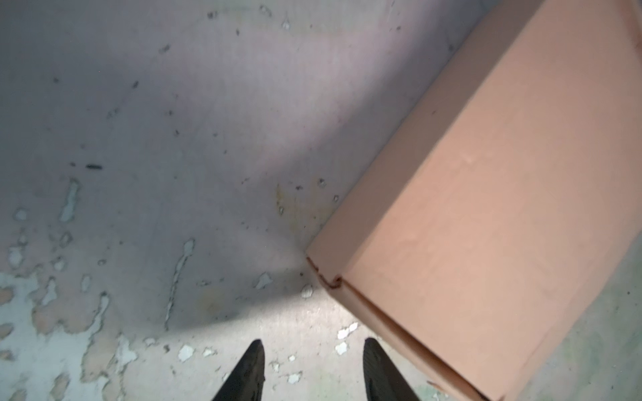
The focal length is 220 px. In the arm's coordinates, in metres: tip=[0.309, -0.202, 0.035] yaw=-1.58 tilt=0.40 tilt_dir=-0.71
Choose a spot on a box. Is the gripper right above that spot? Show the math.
Box: at (471, 245)
Going straight down, the gripper lands at: (296, 313)
Gap right in the picture ~ 0.059 m
Gap up in the picture ~ 0.043 m
Picture right, in the arm's axes = (cos(yaw), sin(yaw)) = (cos(-1.58), sin(-1.58)) = (-0.009, -1.000)
Picture up, in the arm's axes = (-sin(yaw), cos(yaw)) = (1.000, -0.009)
Move = gap right * picture right + gap up * picture up = 0.059 * (-0.009, -1.000) + 0.043 * (1.000, -0.009) = (0.042, -0.059) m
Target = tip + move = (0.309, -0.202) + (0.042, -0.059) = (0.351, -0.261) m
Distance to move = sqrt(0.042**2 + (-0.059)**2) = 0.072 m
Lined up (within 0.02 m)? 0.072 >= 0.02, so no
